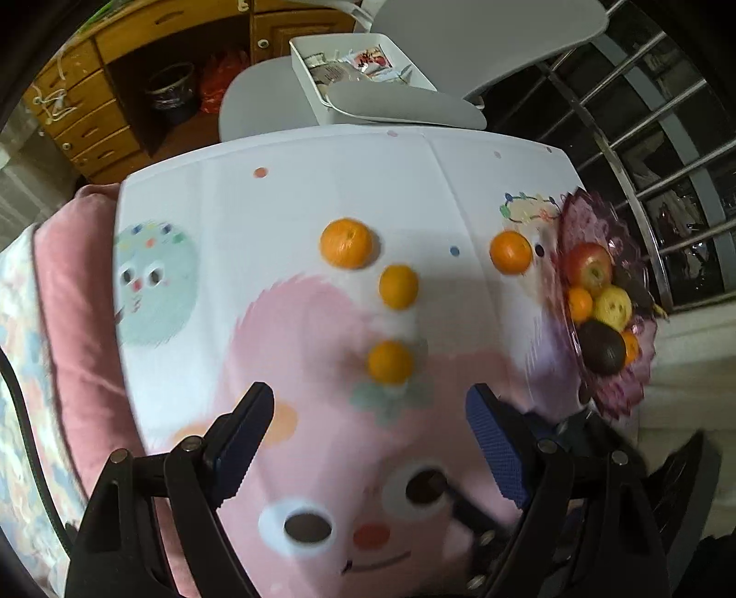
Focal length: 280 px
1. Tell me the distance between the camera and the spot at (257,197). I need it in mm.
225 mm
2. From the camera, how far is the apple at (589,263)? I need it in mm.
240 mm
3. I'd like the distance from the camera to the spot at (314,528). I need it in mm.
190 mm
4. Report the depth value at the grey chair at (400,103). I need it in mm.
254 mm
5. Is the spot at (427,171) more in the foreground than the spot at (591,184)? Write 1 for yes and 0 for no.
1
